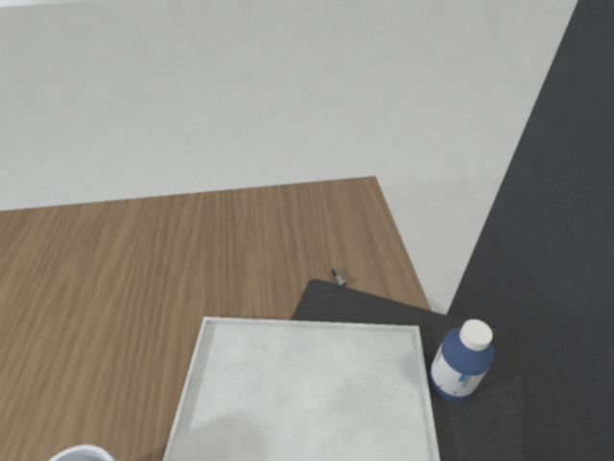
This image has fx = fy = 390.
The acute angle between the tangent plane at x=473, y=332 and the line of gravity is 90 deg.
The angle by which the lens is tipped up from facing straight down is 45 deg.
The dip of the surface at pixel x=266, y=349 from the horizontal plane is 0 deg.
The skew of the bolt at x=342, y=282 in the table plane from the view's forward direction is 25 deg.
